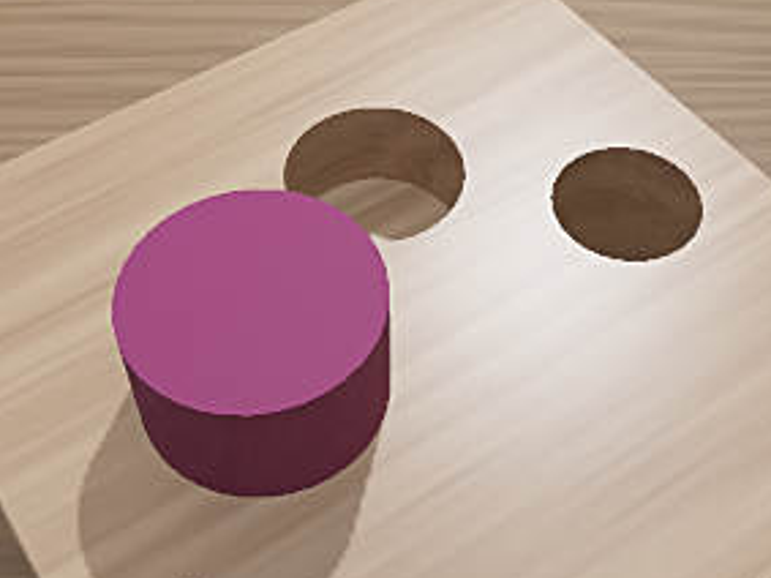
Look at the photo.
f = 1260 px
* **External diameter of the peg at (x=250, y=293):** 0.04 meters
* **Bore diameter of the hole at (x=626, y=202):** 0.03 meters
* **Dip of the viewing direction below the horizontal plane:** 54°
